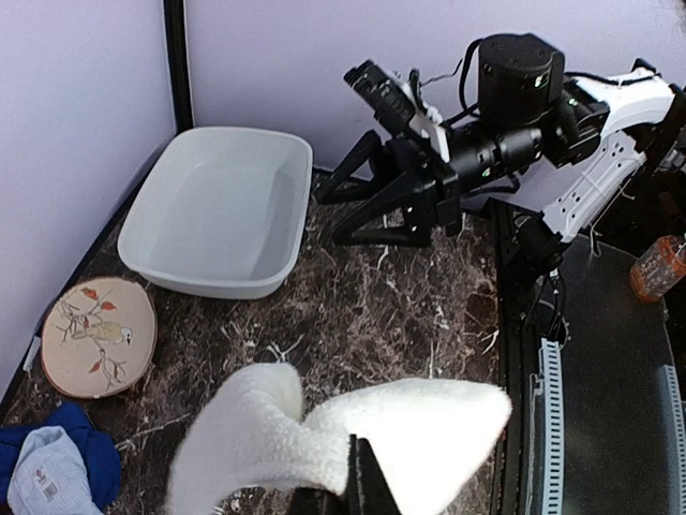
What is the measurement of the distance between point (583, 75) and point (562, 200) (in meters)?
0.232

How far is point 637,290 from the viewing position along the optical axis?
65.1 centimetres

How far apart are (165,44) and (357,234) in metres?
0.651

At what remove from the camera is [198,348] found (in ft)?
1.597

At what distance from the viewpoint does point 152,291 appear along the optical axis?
52.9cm

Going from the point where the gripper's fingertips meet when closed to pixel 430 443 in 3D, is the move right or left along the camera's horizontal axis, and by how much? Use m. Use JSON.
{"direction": "right", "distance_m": 0.032}

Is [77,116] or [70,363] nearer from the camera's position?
[70,363]

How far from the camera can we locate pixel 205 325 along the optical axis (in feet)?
1.672

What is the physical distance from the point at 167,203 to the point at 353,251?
347 mm

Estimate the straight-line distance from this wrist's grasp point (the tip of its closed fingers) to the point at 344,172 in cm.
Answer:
25.4

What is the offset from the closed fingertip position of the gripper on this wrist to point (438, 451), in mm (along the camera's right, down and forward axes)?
(37, 17, 28)

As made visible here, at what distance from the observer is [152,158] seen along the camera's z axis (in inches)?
28.09

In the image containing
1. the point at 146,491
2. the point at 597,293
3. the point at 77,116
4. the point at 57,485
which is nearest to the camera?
the point at 57,485

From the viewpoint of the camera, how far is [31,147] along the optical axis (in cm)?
38.1

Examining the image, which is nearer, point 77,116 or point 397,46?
point 77,116

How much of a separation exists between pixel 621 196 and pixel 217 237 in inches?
33.84

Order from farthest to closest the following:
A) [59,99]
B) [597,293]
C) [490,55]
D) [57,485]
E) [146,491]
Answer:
1. [597,293]
2. [59,99]
3. [146,491]
4. [57,485]
5. [490,55]

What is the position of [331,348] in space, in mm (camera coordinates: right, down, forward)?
(-3, 127, 516)

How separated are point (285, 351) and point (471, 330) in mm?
296

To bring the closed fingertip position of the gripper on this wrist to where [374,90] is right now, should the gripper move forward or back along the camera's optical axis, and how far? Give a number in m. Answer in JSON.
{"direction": "forward", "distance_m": 0.129}

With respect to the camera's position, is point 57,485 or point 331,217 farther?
point 331,217

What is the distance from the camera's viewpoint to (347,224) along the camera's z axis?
0.279m

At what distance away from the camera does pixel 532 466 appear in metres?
0.424

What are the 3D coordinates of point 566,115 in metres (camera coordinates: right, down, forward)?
(0.202, -0.124, 0.258)

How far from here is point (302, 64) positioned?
2.135 ft

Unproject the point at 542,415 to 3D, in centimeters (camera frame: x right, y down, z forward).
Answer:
(32.6, 24.4, 47.4)

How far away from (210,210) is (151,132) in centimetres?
24.6
